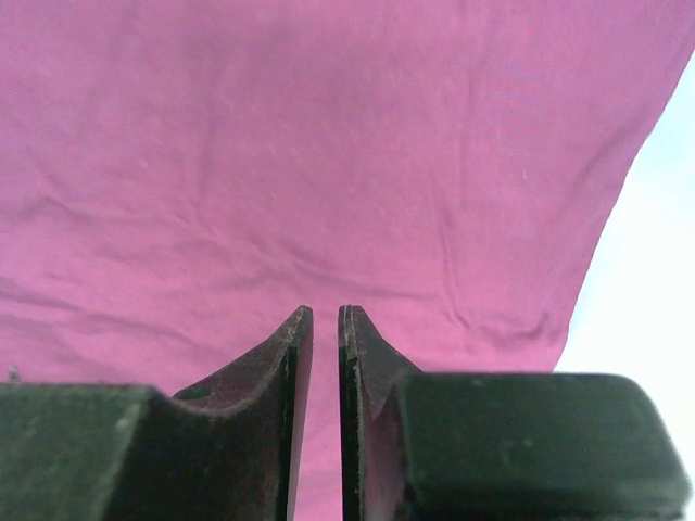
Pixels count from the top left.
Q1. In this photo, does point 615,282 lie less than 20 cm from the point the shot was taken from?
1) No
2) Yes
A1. 1) No

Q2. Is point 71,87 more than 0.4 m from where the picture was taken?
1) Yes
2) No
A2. 2) No

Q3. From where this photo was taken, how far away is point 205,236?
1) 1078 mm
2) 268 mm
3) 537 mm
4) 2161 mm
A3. 2) 268 mm

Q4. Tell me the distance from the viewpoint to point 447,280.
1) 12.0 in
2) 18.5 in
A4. 1) 12.0 in

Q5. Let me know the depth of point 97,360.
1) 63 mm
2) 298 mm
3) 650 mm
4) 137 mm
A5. 2) 298 mm

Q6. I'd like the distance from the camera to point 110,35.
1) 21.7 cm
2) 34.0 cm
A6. 1) 21.7 cm

